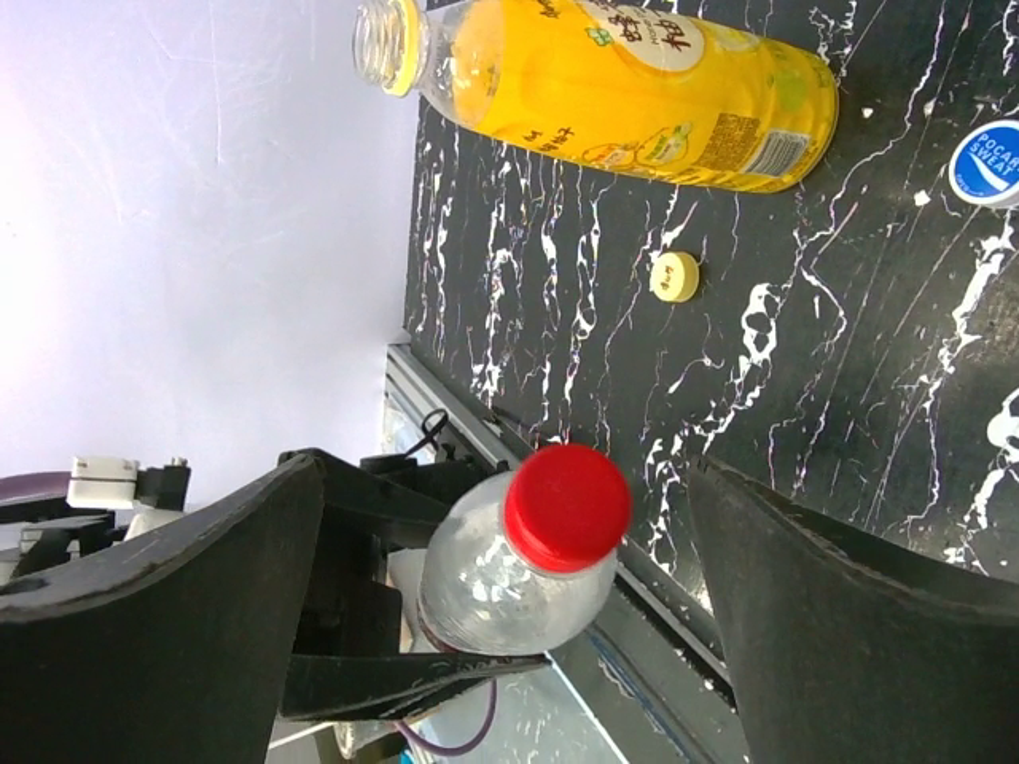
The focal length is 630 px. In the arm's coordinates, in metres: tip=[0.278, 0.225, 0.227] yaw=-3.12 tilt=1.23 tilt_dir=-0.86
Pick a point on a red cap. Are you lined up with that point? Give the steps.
Red cap: at (567, 497)
Going straight down, the gripper lands at: (560, 464)
Gap right in the image ~ 0.004 m
Gap up in the image ~ -0.008 m
Image right, in the arm's axes = (cos(yaw), sin(yaw)) = (cos(-3.12), sin(-3.12)) = (-1.000, -0.022)
Image up, in the arm's axes = (-sin(yaw), cos(yaw)) = (0.022, -1.000)
Move = gap right * image right + gap up * image up = 0.004 * (-1.000, -0.022) + (-0.008) * (0.022, -1.000) = (-0.004, 0.008) m
Goal = tip + move = (0.278, 0.225) + (-0.004, 0.008) = (0.274, 0.233) m
Length of the move = sqrt((-0.004)**2 + 0.008**2) = 0.009 m
Lined up (within 0.02 m)? 0.009 < 0.02, so yes
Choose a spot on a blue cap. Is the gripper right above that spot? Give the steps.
Blue cap: at (984, 159)
Going straight down, the gripper lands at: (560, 464)
Gap right in the image ~ 0.011 m
Gap up in the image ~ 0.098 m
Image right, in the arm's axes = (cos(yaw), sin(yaw)) = (cos(-3.12), sin(-3.12)) = (-1.000, -0.022)
Image up, in the arm's axes = (-sin(yaw), cos(yaw)) = (0.022, -1.000)
Move = gap right * image right + gap up * image up = 0.011 * (-1.000, -0.022) + 0.098 * (0.022, -1.000) = (-0.009, -0.098) m
Goal = tip + move = (0.278, 0.225) + (-0.009, -0.098) = (0.269, 0.127) m
Length of the move = sqrt((-0.009)**2 + (-0.098)**2) = 0.098 m
Lined up (within 0.02 m)? 0.098 >= 0.02, so no
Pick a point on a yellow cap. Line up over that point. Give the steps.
Yellow cap: at (674, 271)
Going straight down, the gripper lands at: (560, 464)
Gap right in the image ~ -0.154 m (measured parallel to the ground, though from here the point appears right of the landing spot)
Gap up in the image ~ 0.076 m
Image right, in the arm's axes = (cos(yaw), sin(yaw)) = (cos(-3.12), sin(-3.12)) = (-1.000, -0.022)
Image up, in the arm's axes = (-sin(yaw), cos(yaw)) = (0.022, -1.000)
Move = gap right * image right + gap up * image up = -0.154 * (-1.000, -0.022) + 0.076 * (0.022, -1.000) = (0.156, -0.073) m
Goal = tip + move = (0.278, 0.225) + (0.156, -0.073) = (0.434, 0.152) m
Length of the move = sqrt(0.156**2 + (-0.073)**2) = 0.172 m
Lined up already (within 0.02 m)? 0.172 >= 0.02, so no
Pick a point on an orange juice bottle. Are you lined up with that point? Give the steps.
Orange juice bottle: at (593, 83)
Going straight down, the gripper lands at: (560, 464)
Gap right in the image ~ -0.058 m (measured parallel to the ground, though from here the point appears right of the landing spot)
Gap up in the image ~ 0.125 m
Image right, in the arm's axes = (cos(yaw), sin(yaw)) = (cos(-3.12), sin(-3.12)) = (-1.000, -0.022)
Image up, in the arm's axes = (-sin(yaw), cos(yaw)) = (0.022, -1.000)
Move = gap right * image right + gap up * image up = -0.058 * (-1.000, -0.022) + 0.125 * (0.022, -1.000) = (0.061, -0.124) m
Goal = tip + move = (0.278, 0.225) + (0.061, -0.124) = (0.339, 0.101) m
Length of the move = sqrt(0.061**2 + (-0.124)**2) = 0.138 m
Lined up (within 0.02 m)? 0.138 >= 0.02, so no
